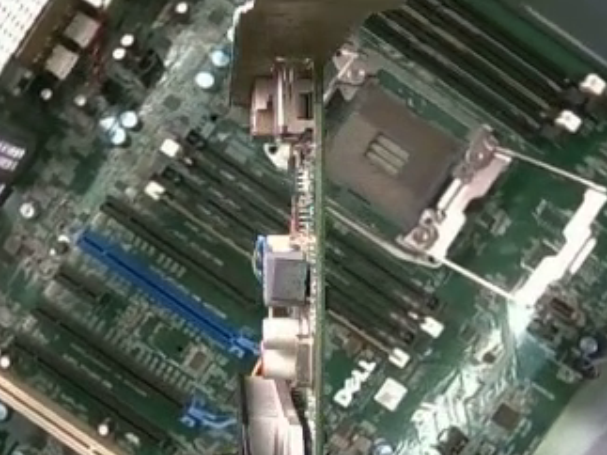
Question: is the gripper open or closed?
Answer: can't tell from this view

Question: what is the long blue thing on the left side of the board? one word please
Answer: slot

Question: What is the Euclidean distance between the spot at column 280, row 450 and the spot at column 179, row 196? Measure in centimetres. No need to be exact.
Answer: 23 cm

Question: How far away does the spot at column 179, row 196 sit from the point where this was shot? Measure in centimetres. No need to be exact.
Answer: 36 cm

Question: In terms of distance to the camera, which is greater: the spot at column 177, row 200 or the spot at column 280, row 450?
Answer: The spot at column 177, row 200

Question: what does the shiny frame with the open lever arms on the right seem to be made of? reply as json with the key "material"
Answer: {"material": "metal"}

